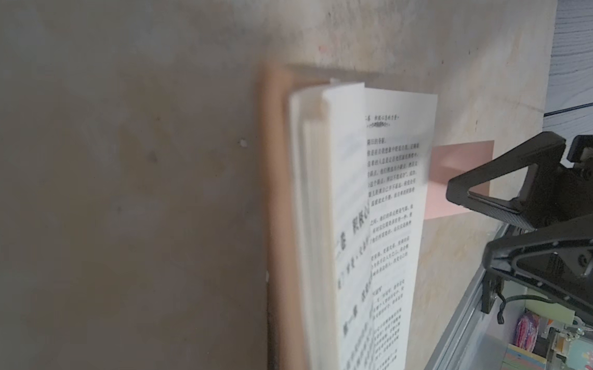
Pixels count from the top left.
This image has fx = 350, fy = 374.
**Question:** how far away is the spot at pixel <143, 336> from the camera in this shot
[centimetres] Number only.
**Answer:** 12.3

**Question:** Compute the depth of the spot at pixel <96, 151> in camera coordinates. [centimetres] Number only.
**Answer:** 10.0

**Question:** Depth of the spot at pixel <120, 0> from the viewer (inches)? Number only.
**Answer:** 3.8

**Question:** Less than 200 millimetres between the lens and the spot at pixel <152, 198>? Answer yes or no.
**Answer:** Yes.

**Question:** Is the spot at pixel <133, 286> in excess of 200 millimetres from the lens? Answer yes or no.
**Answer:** No.

